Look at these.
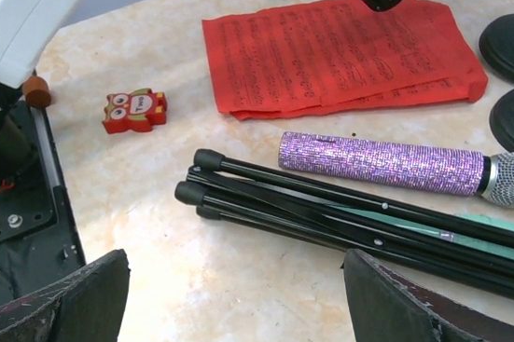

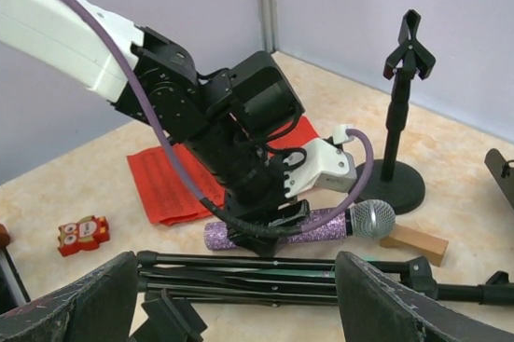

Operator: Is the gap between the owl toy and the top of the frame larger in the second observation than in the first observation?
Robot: yes
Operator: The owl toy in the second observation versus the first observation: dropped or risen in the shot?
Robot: dropped
